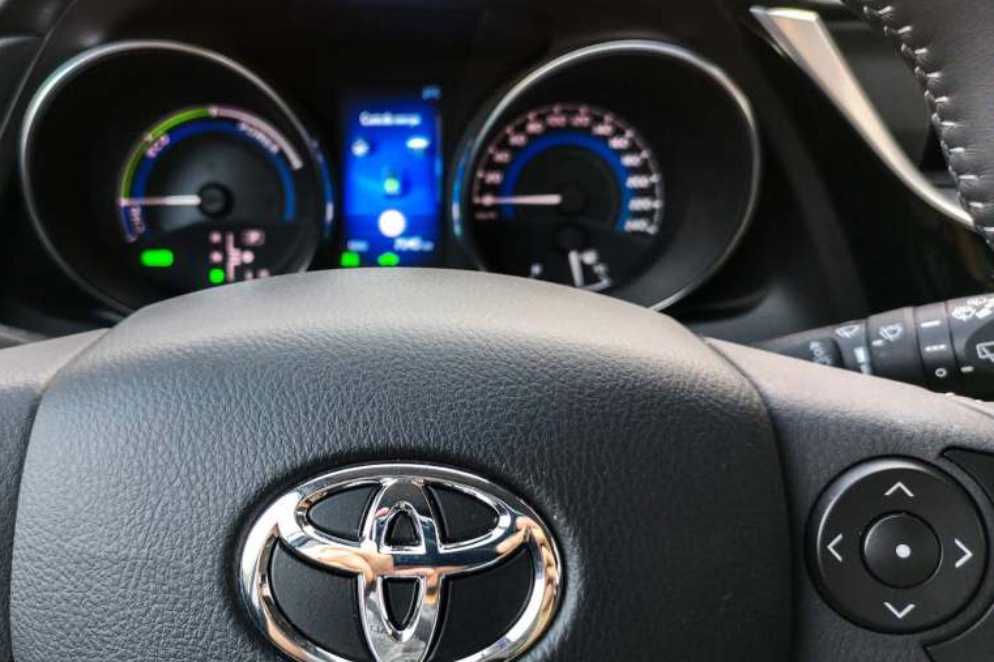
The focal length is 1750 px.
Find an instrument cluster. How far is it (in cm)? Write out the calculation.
Pixel: (387, 171)
Endpoints: (21, 171), (758, 171)
Size in pixels = 758 − 21 = 737 px
Actual size ≈ 28.3 cm
Distance = focal length × actual size ÷ size in pixels = 1750 × 28.3 ÷ 737 = 67.2 cm
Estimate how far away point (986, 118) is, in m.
0.37
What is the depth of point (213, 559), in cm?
36.5
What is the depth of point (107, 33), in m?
0.62
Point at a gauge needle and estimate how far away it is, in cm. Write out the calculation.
Pixel: (523, 200)
Endpoints: (478, 200), (563, 200)
Size in pixels = 563 − 478 = 85 px
Actual size ≈ 3.4 cm
Distance = focal length × actual size ÷ size in pixels = 1750 × 3.4 ÷ 85 = 70.0 cm
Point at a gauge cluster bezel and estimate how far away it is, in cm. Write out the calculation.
Pixel: (585, 76)
Endpoints: (21, 154), (758, 154)
Size in pixels = 758 − 21 = 737 px
Actual size ≈ 27.5 cm
Distance = focal length × actual size ÷ size in pixels = 1750 × 27.5 ÷ 737 = 65.3 cm
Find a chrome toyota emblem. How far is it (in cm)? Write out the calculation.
Pixel: (400, 573)
Endpoints: (240, 571), (562, 579)
Size in pixels = √((562 − 240)² + (579 − 571)²) = 322 px
Actual size ≈ 6.7 cm
Distance = focal length × actual size ÷ size in pixels = 1750 × 6.7 ÷ 322 = 36.4 cm
